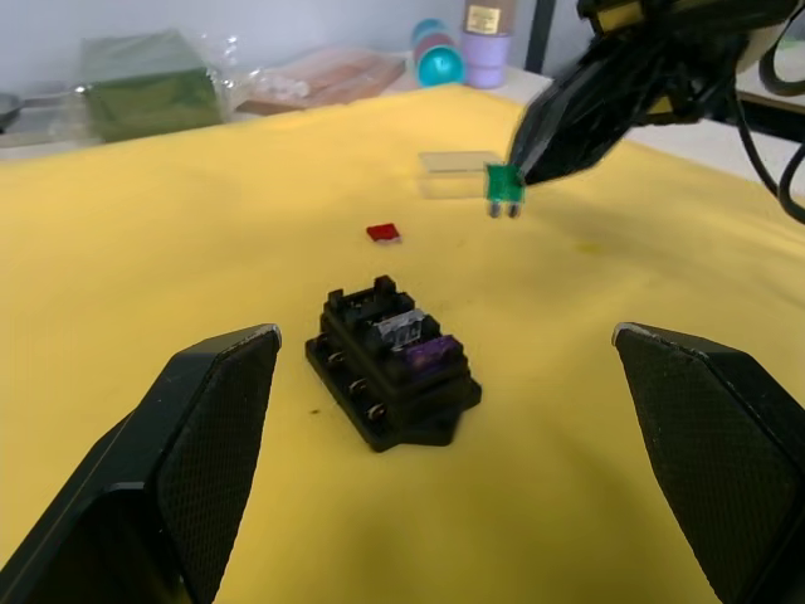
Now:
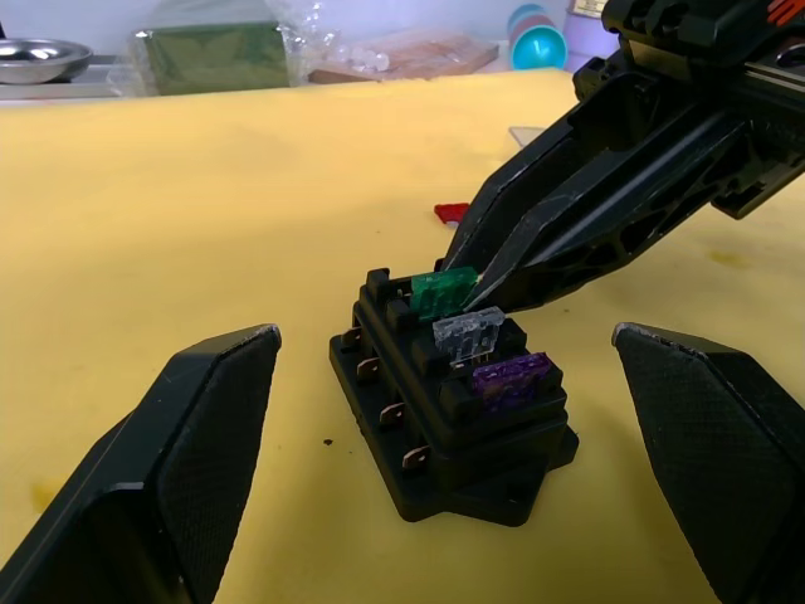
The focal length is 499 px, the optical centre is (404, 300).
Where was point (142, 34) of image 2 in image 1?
[81, 89]
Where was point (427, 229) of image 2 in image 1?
[361, 249]
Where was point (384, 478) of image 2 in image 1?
[357, 430]
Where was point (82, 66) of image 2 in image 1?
[15, 115]
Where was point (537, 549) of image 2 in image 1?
[460, 458]
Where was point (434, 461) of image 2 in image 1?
[389, 412]
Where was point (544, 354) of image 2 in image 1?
[451, 335]
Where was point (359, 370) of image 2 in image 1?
[330, 361]
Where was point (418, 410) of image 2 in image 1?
[374, 381]
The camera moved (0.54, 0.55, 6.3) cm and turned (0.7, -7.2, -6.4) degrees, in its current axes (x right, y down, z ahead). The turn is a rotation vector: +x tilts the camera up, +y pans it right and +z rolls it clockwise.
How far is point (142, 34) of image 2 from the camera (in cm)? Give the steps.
In image 1: (81, 89)
Lens distortion: small
With the camera's turn undone = (81, 89) rotated by (-0.7, 7.2, 6.4) degrees = (188, 81)
Disparity in y = 81 - 34 = 47 px
Pixels from centre = 81 - 300 = -219 px
Depth = (focal length × move down - pixels from centre × move ahead) / disparity = (499 × 0.55 - (-219) × 6.3) / 47 = (274.45 - (-1379.7)) / 47 = 1654.15 / 47 = 35.2 cm
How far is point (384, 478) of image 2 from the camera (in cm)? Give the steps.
In image 1: (357, 430)
Lens distortion: small
With the camera's turn undone = (357, 430) rotated by (-0.7, 7.2, 6.4) degrees = (405, 433)
Disparity in y = 433 - 478 = -45 px
Pixels from centre = 433 - 300 = 133 px
Depth = (focal length × move down - pixels from centre × move ahead) / disparity = (499 × 0.55 - 133 × 6.3) / (-45) = (274.45 - 837.9) / (-45) = -563.45 / (-45) = 12.5 cm
